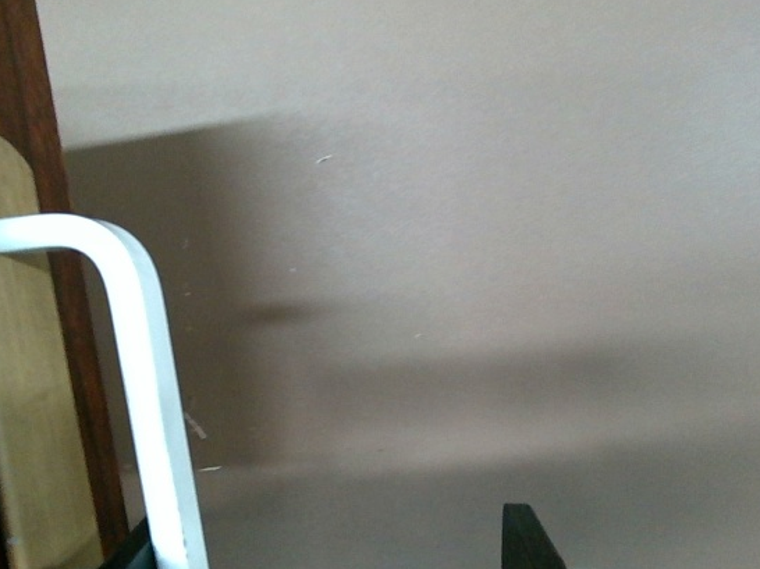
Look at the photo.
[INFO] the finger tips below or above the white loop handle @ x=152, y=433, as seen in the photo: Below.
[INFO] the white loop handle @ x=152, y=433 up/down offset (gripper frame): 4 centimetres up.
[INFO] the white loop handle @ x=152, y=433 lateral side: Left.
